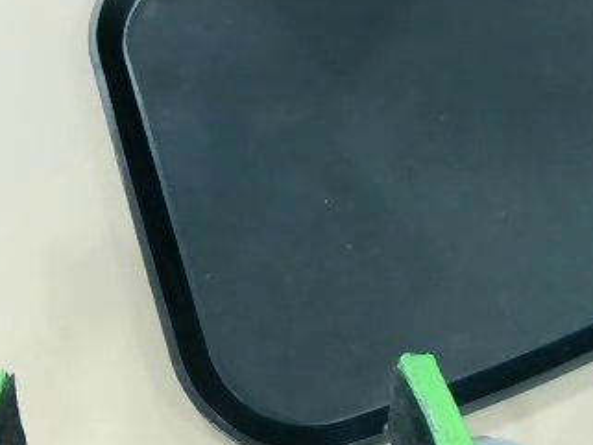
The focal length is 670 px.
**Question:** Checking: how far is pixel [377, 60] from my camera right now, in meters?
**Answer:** 0.309 meters

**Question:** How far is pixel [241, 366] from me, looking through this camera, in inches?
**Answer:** 11.0 inches

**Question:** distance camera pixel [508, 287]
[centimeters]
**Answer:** 28.0 centimeters

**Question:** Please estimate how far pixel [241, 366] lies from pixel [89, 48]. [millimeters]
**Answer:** 166 millimeters

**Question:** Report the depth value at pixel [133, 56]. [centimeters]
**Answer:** 31.7 centimeters

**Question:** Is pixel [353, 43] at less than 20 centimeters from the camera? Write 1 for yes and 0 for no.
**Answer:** 0

